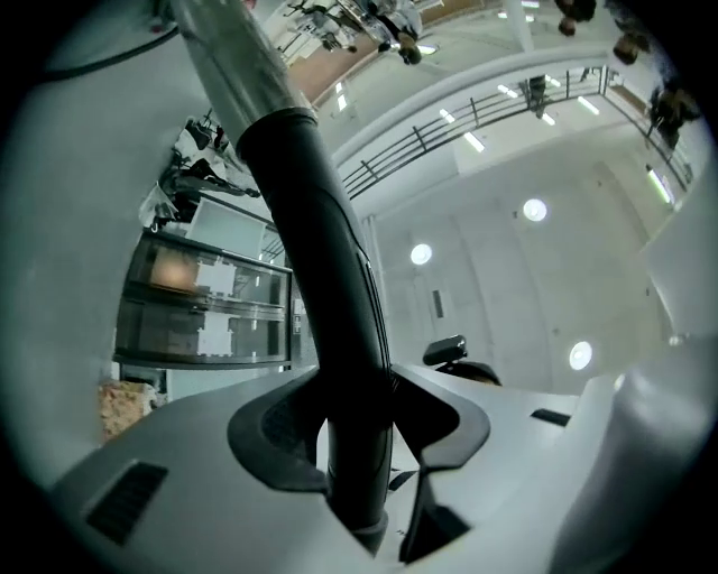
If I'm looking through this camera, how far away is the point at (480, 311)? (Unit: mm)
Depth: 3707 mm.
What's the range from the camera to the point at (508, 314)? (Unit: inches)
I'd estimate 129.6 in.
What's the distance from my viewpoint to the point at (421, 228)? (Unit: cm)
The camera is 499.6 cm from the point at (421, 228).
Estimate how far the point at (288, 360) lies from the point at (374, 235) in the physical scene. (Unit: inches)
It's about 156.6 in.
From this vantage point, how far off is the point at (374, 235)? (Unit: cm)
Estimated at 499.6 cm.
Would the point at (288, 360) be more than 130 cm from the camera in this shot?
Yes.
